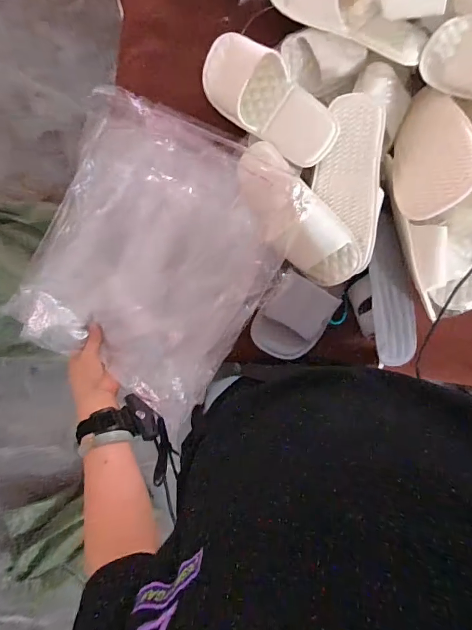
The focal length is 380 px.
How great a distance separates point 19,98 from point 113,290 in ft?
4.096

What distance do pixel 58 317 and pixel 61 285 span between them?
4.8 cm

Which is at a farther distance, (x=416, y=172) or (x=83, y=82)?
(x=83, y=82)

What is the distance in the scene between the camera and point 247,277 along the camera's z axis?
568mm

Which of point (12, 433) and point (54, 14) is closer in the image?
point (54, 14)

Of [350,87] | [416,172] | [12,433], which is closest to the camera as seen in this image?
[416,172]

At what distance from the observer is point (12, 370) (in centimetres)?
139.2

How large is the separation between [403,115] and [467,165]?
0.558ft

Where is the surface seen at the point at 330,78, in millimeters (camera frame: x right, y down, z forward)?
(144, -359, 576)

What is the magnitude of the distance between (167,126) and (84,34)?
1204 mm

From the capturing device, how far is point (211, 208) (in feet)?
1.786

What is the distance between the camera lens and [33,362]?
143.1cm

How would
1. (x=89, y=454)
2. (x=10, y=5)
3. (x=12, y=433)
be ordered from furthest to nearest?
(x=12, y=433) > (x=10, y=5) > (x=89, y=454)

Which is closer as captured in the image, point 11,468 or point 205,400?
point 205,400

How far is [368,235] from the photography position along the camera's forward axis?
1.869ft

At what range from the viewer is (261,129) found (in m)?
0.591

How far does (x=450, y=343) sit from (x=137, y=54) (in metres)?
0.748

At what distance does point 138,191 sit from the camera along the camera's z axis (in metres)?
0.513

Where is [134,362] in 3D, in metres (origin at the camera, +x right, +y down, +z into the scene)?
(-0.154, 0.073, 0.579)

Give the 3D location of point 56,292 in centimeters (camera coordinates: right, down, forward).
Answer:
(-26.6, -3.2, 56.0)

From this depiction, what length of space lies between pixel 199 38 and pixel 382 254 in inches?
17.85

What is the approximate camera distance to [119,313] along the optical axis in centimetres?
58.1

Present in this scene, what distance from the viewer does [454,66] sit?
0.521m
